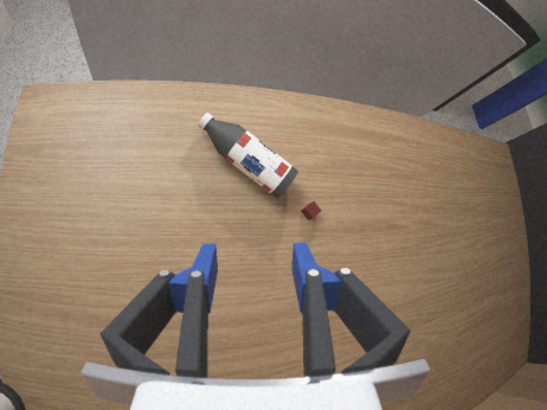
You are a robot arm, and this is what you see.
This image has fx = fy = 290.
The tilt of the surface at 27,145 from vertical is 90°.
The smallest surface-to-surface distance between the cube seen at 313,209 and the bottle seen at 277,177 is 0.053 meters.
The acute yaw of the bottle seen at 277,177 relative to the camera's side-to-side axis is 34°.
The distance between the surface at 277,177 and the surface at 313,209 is 0.097 meters.
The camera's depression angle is 68°.
